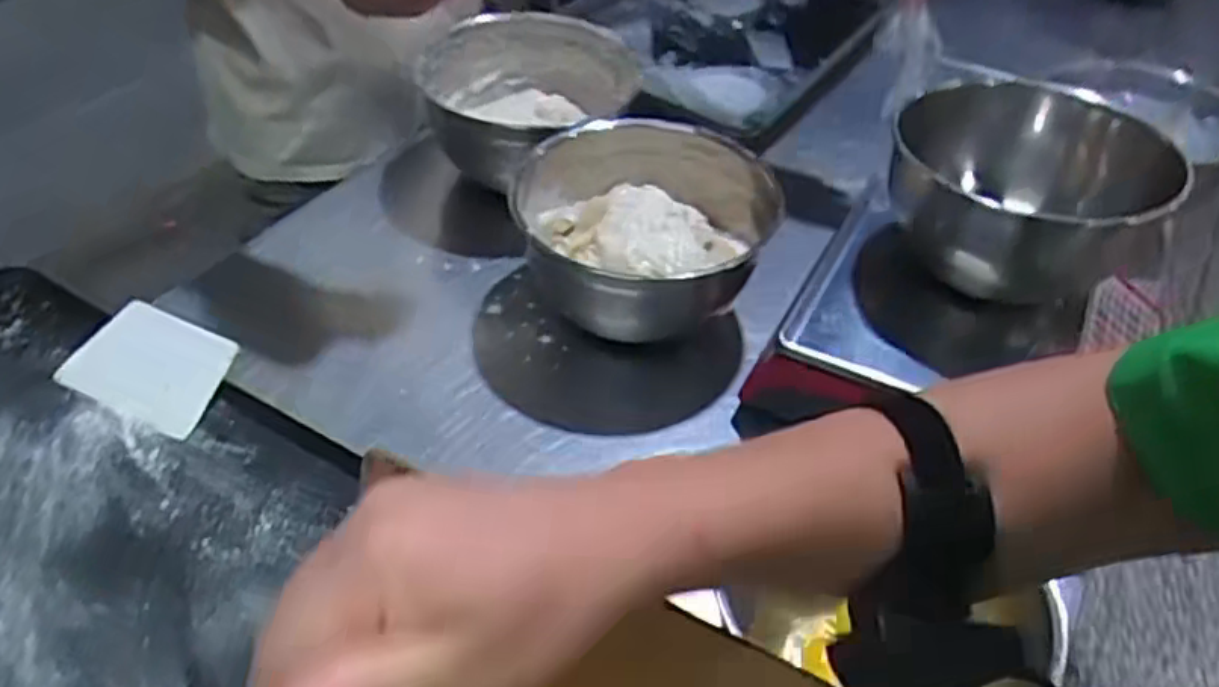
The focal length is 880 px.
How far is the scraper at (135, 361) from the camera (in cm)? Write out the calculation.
Edge pixels: (76, 349), (203, 415)
True size ~ 12.7 cm
Size in the image = sqrt((203 - 76)**2 + (415 - 349)**2) = 143 px
Distance from the camera = focal length * true size / size in the image = 880 * 12.7 / 143 = 78.2 cm
